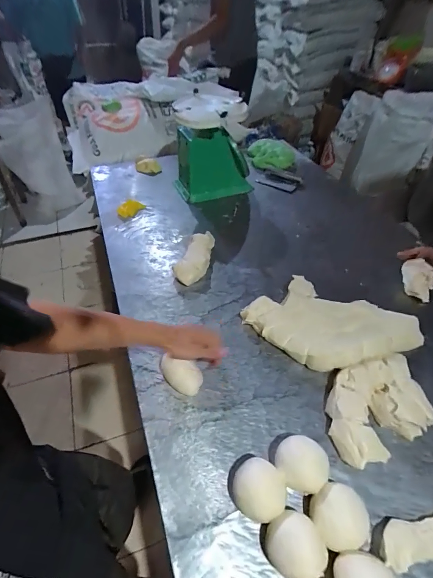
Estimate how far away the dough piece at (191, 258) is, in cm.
81.4
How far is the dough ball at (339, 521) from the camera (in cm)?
43.5
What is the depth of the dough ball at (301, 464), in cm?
47.4
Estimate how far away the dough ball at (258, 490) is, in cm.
45.3
